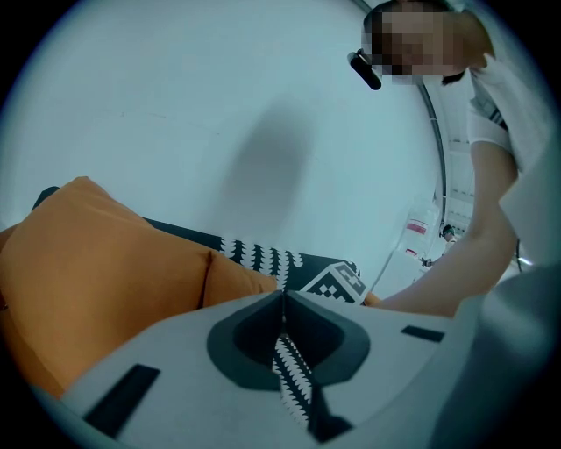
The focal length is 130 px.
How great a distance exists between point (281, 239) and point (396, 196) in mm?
905

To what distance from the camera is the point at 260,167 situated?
39.2 centimetres

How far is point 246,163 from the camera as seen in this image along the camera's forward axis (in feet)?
1.22

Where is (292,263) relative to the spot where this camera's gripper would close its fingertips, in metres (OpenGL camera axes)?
(0.039, -0.089, -0.374)

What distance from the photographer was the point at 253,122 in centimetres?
33.9

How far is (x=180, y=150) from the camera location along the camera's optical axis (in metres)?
0.29

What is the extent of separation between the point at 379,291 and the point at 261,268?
127.4 cm

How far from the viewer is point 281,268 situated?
456 mm

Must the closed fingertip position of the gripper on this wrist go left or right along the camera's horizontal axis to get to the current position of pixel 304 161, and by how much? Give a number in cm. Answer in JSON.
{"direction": "right", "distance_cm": 8.0}

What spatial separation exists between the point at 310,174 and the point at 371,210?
0.46m

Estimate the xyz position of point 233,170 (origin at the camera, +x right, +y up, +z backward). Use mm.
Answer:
(-138, 165, -366)

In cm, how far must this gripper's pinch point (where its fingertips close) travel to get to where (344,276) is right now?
9.2

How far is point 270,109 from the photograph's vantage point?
340 millimetres

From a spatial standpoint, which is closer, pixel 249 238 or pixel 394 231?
pixel 249 238

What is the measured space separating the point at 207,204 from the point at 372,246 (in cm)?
95.5

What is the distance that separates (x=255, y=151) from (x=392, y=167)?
84.2cm

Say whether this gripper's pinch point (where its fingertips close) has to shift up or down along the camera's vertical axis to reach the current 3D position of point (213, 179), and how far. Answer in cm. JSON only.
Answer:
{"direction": "up", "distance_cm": 19.0}

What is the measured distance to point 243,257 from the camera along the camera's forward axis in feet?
1.31

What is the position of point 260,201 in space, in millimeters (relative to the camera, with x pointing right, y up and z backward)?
(-62, 80, -425)

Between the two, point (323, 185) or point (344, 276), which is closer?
point (344, 276)

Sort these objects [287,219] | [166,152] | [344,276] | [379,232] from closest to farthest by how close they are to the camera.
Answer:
[344,276], [166,152], [287,219], [379,232]

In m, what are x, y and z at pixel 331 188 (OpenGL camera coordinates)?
(0.213, 0.155, -0.512)

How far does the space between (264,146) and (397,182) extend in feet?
3.05

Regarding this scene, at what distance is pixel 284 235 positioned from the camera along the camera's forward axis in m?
0.49

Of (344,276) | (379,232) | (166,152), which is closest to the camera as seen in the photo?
(344,276)

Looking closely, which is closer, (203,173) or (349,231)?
(203,173)

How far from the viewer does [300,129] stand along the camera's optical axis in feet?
1.29
